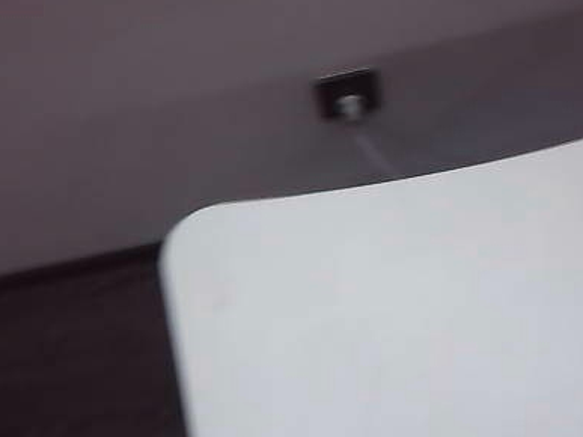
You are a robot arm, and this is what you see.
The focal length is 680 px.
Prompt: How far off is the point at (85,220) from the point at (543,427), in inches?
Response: roughly 36.5 in

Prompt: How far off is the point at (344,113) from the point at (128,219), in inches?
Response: roughly 17.0 in

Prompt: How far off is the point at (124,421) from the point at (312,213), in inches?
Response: roughly 32.3 in

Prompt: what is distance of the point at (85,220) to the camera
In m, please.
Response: roughly 1.204 m

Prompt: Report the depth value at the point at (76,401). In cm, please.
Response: roughly 125.9 cm

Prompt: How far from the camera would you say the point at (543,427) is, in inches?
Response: roughly 17.6 in

